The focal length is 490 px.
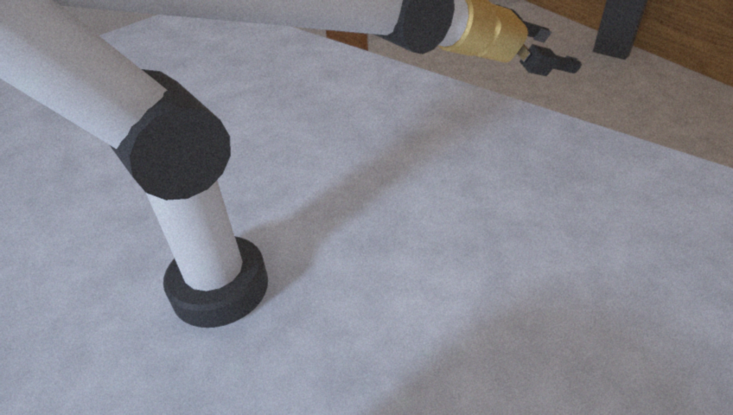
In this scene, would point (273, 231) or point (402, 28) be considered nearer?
point (402, 28)

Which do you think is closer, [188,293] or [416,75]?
[188,293]

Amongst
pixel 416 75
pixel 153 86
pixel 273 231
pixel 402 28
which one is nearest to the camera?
pixel 153 86

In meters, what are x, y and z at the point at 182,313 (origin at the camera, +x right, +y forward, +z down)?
(-0.175, 0.470, 0.101)

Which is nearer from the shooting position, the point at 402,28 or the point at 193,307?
the point at 193,307

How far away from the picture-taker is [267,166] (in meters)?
0.675

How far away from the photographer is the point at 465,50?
588 mm

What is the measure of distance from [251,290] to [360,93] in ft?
1.456

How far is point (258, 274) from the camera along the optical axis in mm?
487

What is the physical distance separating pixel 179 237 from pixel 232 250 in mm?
55

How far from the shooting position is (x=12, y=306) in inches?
20.12

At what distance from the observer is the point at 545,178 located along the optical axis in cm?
63.1

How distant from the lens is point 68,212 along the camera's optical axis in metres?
0.620

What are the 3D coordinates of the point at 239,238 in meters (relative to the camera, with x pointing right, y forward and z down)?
(-0.134, 0.523, 0.032)

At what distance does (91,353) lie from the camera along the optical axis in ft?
1.527

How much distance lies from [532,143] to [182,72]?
2.050ft

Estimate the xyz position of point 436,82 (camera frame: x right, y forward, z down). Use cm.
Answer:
(11.9, 83.3, -21.0)

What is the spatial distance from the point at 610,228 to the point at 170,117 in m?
0.474

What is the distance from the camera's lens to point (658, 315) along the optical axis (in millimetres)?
471

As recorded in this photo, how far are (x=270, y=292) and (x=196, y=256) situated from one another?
0.324 feet

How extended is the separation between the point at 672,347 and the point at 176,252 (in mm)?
453

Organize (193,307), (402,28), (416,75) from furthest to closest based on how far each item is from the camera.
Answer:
(416,75) > (402,28) > (193,307)

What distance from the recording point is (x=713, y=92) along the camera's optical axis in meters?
2.404
